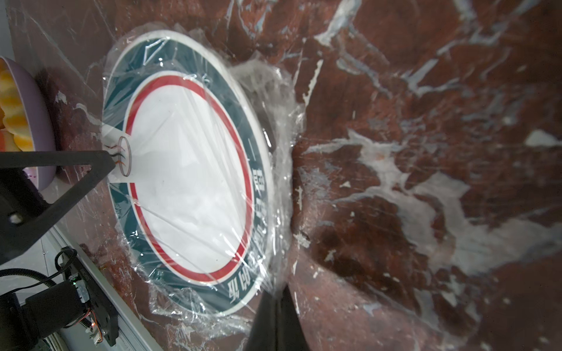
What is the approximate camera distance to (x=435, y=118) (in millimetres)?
74

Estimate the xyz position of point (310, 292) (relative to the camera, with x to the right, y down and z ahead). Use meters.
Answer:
(0.021, 0.063, 0.115)

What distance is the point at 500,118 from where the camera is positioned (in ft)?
0.214

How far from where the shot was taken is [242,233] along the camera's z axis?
0.128 meters

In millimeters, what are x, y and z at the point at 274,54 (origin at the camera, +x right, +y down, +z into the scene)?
(0, -59, 102)

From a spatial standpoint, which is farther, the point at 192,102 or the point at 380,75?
the point at 192,102

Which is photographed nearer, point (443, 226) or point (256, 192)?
point (443, 226)

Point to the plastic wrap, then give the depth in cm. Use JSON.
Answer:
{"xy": [280, 100], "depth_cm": 10.4}

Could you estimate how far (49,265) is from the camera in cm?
49.9

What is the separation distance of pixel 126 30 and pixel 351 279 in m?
0.239

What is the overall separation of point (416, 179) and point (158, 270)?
0.721ft

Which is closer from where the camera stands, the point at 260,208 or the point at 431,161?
the point at 431,161

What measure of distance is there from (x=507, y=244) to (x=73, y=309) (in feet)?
1.657

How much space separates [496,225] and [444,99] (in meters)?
0.046

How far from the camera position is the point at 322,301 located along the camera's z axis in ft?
0.369

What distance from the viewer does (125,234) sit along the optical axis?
0.671 feet

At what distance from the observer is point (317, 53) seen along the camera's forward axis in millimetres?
91

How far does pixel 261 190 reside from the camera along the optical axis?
113mm
